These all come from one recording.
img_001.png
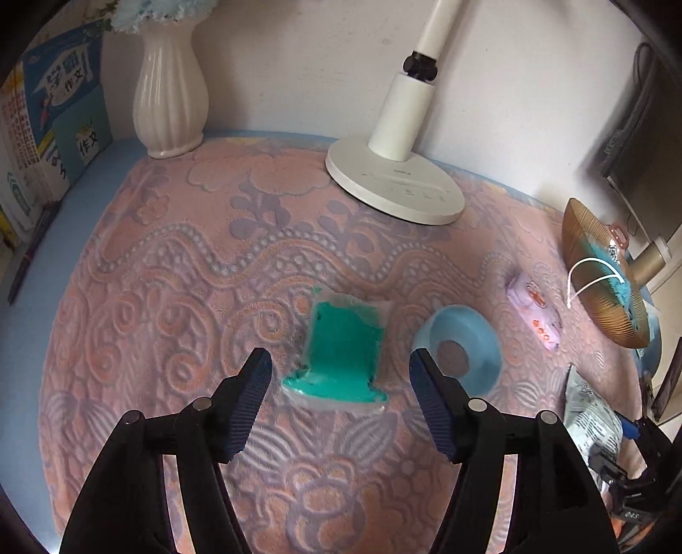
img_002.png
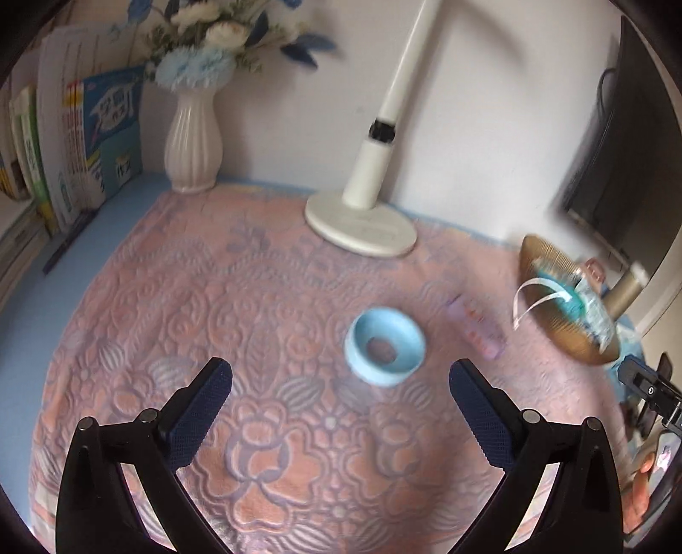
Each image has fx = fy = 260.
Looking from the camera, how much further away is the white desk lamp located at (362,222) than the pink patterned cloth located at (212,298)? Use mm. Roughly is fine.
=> That's about 143 mm.
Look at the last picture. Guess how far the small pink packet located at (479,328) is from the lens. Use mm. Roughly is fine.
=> About 331 mm.
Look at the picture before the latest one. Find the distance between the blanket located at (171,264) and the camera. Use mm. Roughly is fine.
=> I'd say 148 mm.
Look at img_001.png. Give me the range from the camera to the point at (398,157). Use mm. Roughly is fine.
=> Its depth is about 264 mm.
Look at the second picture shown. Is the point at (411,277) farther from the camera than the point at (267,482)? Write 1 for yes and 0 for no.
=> 1
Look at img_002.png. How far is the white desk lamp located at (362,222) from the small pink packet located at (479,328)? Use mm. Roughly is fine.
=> Roughly 233 mm in a straight line.
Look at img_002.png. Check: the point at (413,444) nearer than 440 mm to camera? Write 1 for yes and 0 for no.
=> 1
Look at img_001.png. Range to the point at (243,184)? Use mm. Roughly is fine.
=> Approximately 202 mm.
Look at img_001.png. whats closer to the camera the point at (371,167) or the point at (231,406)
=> Pretty sure it's the point at (231,406).
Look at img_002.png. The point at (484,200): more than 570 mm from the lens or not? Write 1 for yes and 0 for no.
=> 0
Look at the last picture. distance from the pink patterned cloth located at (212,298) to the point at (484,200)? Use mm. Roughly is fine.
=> Best guess: 481 mm.
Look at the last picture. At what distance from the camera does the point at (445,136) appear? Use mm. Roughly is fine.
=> Close to 349 mm.
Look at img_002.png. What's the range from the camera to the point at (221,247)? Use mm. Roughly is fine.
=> 301 mm from the camera.
